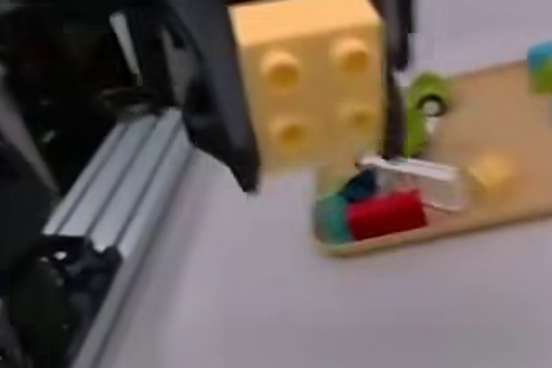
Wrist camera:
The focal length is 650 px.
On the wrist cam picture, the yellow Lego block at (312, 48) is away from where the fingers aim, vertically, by 0.8 inches up.
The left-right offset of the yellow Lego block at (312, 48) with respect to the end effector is 0.2 inches to the left.
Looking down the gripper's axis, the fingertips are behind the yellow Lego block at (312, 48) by 2.4 inches.
